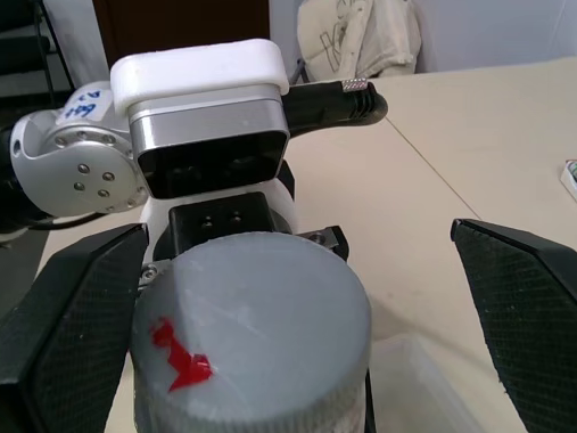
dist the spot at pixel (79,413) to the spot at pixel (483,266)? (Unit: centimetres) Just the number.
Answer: 7.7
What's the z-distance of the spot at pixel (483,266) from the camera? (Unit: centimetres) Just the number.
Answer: 9.3
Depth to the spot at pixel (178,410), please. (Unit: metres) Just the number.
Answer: 0.072
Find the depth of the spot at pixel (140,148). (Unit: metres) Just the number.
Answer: 0.108
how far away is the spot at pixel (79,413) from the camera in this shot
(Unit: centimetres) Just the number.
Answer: 6.4
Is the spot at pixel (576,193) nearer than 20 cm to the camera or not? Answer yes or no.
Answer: No
